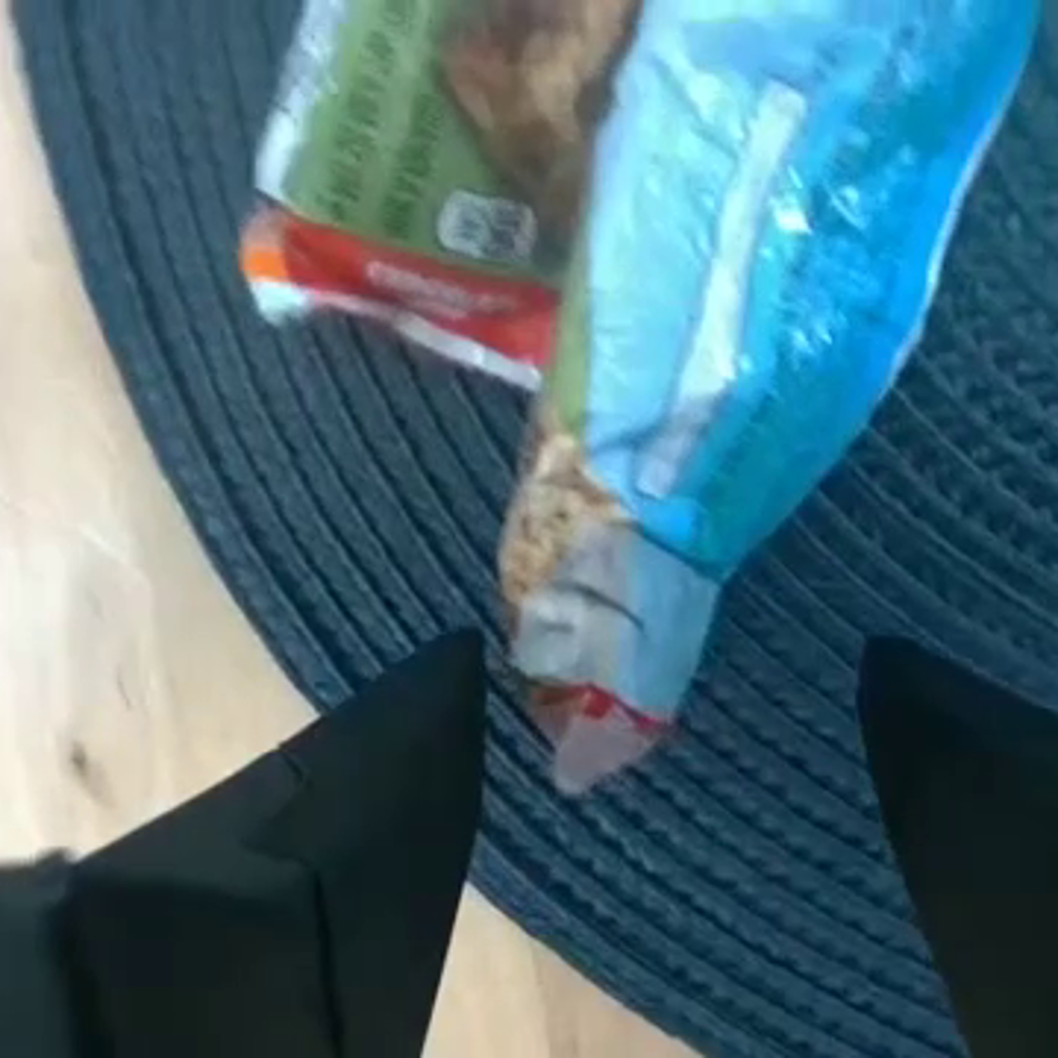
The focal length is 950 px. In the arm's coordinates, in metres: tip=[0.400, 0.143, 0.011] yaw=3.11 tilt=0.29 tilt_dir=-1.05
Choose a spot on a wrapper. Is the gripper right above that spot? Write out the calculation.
Wrapper: pixel (794, 133)
Going straight down, the gripper lands at: (683, 685)
Offset right in the picture ≈ 0.011 m
Offset up in the picture ≈ 0.058 m
Picture right, in the arm's axes = (cos(yaw), sin(yaw)) = (cos(3.11), sin(3.11)) = (-1.000, 0.032)
Picture up, in the arm's axes = (-sin(yaw), cos(yaw)) = (-0.032, -1.000)
Move = offset right × picture right + offset up × picture up = 0.011 × (-1.000, 0.032) + 0.058 × (-0.032, -1.000) = (-0.013, -0.058) m
Target = tip + move = (0.400, 0.143) + (-0.013, -0.058) = (0.387, 0.085) m
Distance to move = √((-0.013)² + (-0.058)²) = 0.059 m
Lined up (within 0.02 m)? 0.059 ≥ 0.02, so no
